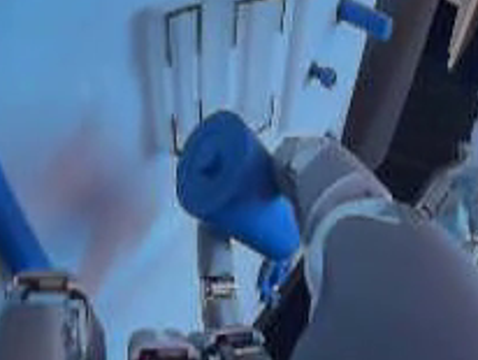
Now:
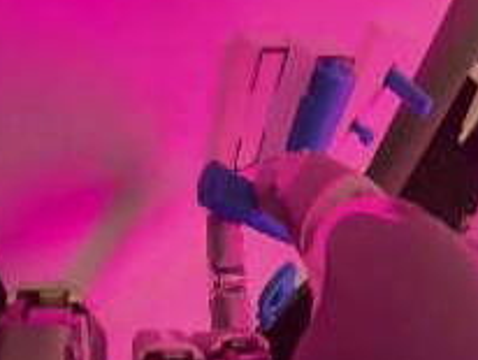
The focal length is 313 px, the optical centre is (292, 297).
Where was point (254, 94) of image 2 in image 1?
[174, 65]
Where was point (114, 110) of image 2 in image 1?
[27, 134]
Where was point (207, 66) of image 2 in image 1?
[116, 54]
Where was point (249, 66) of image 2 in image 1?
[160, 38]
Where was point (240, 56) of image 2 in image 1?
[150, 32]
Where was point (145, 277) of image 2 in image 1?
[114, 290]
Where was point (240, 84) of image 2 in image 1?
[157, 61]
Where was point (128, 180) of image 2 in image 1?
[64, 198]
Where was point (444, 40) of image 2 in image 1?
out of view
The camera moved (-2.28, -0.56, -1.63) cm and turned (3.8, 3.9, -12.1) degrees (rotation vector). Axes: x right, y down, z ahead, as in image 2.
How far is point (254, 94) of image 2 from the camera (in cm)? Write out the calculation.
Match in image 1: (174, 65)
Lens distortion: too large to triangulate
Depth ~ 12.9 cm
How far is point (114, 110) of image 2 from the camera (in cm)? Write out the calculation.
Match in image 1: (27, 134)
Lens distortion: too large to triangulate
Depth ~ 9.3 cm
